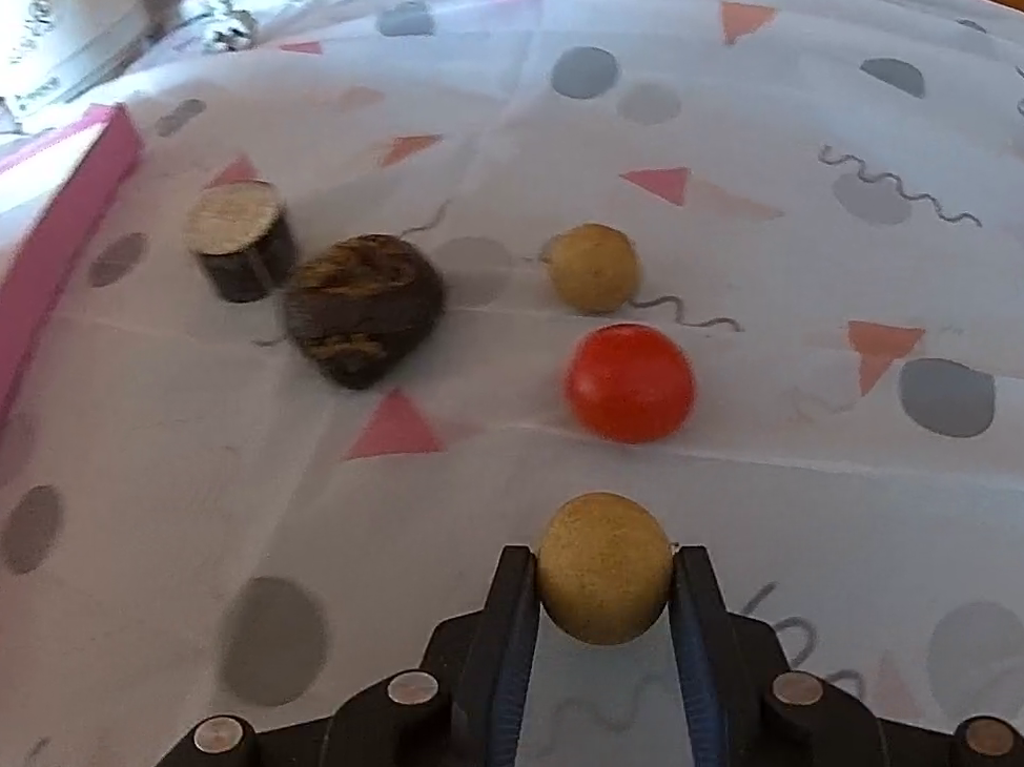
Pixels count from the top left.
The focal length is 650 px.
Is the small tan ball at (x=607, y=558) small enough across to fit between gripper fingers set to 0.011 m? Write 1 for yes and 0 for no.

0

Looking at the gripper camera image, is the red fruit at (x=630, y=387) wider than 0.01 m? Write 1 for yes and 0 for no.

1

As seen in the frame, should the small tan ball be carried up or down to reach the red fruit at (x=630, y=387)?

Up.

